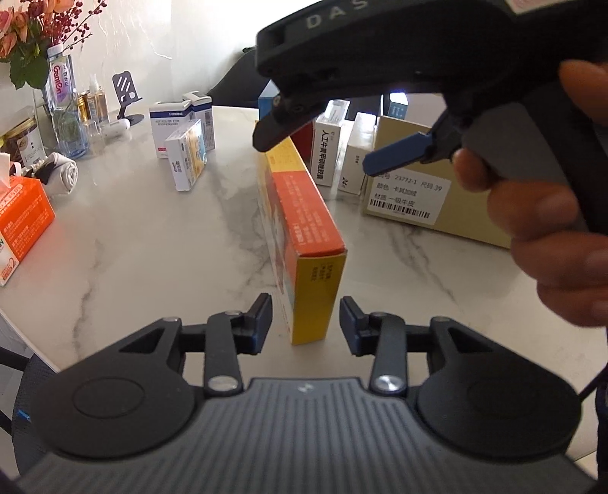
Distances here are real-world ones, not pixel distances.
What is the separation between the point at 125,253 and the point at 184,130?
0.524 ft

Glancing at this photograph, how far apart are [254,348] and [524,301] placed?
0.959 ft

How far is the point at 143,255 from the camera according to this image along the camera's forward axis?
0.818ft

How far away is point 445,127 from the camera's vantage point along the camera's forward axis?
14.0 centimetres

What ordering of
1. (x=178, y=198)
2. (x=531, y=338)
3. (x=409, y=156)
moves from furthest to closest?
(x=178, y=198) > (x=531, y=338) > (x=409, y=156)

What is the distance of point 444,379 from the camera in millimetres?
57

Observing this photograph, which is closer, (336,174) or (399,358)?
(399,358)

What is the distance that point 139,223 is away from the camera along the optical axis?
0.928ft

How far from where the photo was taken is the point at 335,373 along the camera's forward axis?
0.605ft

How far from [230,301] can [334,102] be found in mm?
310

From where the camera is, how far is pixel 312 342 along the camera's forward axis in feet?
0.662

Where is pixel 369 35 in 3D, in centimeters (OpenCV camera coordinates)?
(1.8, -5.8, 6.6)

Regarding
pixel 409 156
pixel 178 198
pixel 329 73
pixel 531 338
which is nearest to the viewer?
pixel 329 73

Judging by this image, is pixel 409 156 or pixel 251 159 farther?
pixel 251 159

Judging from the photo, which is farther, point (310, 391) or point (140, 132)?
point (140, 132)

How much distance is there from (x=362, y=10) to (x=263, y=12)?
5.858ft

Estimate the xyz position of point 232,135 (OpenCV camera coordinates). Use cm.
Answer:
(-12.8, -17.4, 46.5)

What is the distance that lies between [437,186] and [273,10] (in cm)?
184.6

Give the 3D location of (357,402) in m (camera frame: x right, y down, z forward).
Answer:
(0.011, 0.037, 0.054)

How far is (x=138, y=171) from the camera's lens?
14.47 inches

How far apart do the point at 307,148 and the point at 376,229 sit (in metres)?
0.161

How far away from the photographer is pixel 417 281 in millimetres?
252

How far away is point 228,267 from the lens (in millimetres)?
251
